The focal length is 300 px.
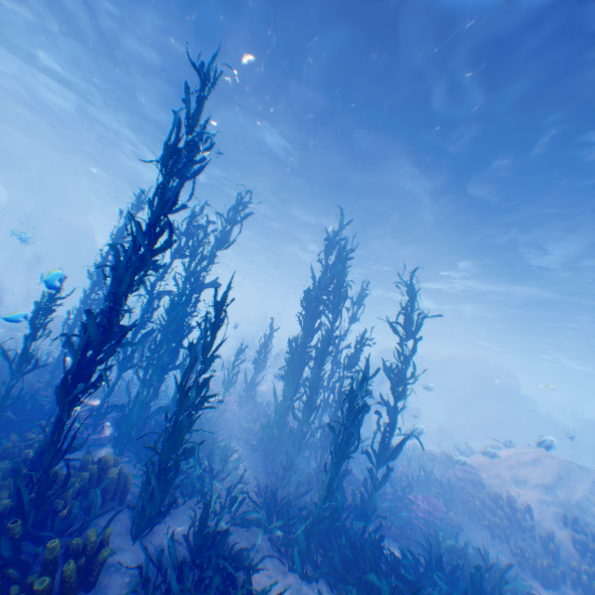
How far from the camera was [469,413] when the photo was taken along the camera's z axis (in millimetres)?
29078

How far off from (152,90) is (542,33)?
13.6m

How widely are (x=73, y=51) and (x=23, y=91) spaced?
7.10 metres

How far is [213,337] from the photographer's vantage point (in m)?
5.50

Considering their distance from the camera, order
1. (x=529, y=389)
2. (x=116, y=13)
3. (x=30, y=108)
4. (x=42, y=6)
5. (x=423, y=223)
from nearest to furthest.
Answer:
(x=116, y=13) < (x=42, y=6) < (x=423, y=223) < (x=30, y=108) < (x=529, y=389)

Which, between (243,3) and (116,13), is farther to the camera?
(116,13)

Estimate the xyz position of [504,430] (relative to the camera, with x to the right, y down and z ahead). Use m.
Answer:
(18.31, 11.81, 26.33)

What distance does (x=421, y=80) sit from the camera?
8.72 metres

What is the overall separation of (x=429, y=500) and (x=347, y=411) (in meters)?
6.39

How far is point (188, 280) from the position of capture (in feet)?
28.9

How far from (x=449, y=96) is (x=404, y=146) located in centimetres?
245

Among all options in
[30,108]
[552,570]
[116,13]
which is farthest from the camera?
[30,108]

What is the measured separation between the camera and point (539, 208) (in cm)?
1215

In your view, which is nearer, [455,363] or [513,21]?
[513,21]

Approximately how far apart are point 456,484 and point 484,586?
5.97m

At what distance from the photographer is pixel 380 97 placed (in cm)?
966

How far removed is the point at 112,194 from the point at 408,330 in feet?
100

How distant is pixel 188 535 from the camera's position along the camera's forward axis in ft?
17.5

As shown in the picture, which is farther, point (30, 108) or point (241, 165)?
point (30, 108)

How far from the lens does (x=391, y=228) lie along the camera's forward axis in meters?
17.5

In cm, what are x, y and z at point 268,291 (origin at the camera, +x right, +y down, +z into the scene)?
(-514, -106, 5222)

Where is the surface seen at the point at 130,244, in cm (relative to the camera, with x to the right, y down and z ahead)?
(-278, -87, 495)

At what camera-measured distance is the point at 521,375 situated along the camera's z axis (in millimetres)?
51375
